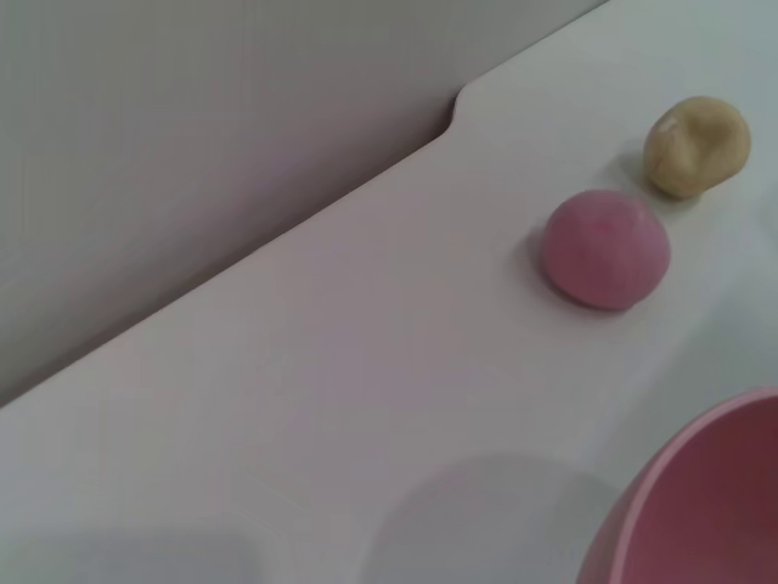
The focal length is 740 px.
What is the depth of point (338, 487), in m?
0.309
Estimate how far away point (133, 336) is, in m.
0.343
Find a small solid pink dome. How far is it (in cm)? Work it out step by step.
Position in the image: (605, 246)
Edge pixels: (549, 220), (662, 276)
Apparent size = √((662 - 549)² + (276 - 220)²) = 126 px
Physical size ≈ 6.3 cm
Depth = focal length × physical size / apparent size = 740 × 6.3 / 126 = 37.0 cm
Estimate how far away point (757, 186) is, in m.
0.475
